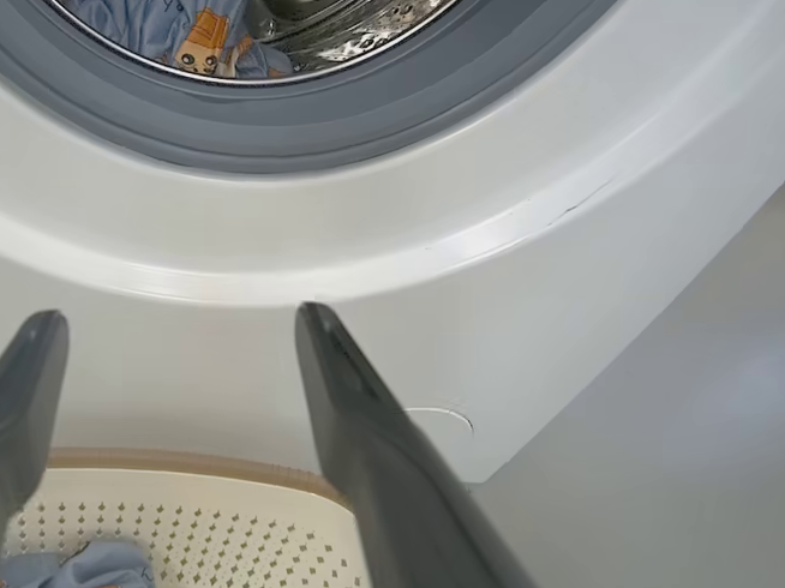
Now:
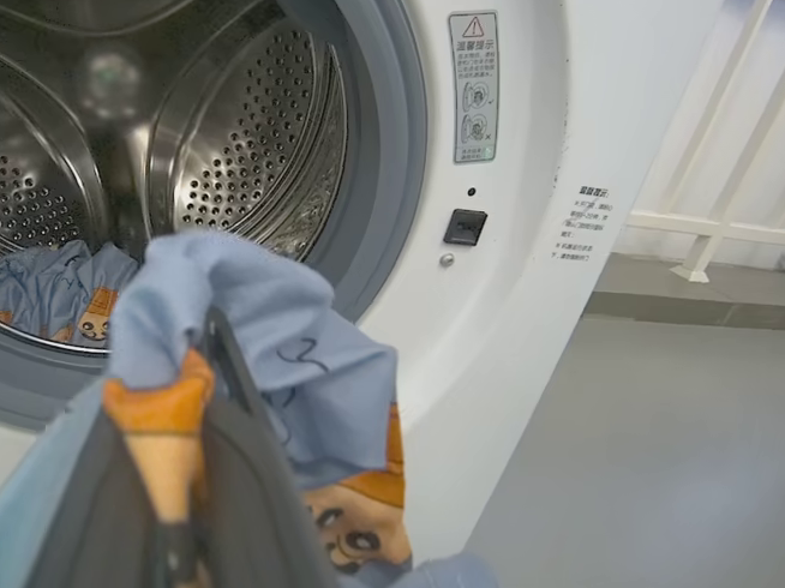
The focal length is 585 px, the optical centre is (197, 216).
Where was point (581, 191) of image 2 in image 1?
out of view
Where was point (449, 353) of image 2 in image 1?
[697, 92]
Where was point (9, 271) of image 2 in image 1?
out of view
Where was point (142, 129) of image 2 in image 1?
out of view
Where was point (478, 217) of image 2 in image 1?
out of view
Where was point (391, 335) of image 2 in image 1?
[625, 58]
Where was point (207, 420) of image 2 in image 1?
moved
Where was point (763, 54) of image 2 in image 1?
out of view
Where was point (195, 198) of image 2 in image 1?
out of view
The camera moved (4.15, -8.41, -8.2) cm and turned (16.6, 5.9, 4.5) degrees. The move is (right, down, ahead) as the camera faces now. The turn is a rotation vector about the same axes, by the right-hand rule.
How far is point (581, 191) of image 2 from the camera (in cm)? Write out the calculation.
Same point in image 1: out of view, so can't triangulate
Depth by eye ~ 33.5 cm
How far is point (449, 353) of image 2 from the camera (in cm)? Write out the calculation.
Same point in image 1: (697, 92)
Lens distortion: too large to triangulate
Depth by eye ~ 38.2 cm
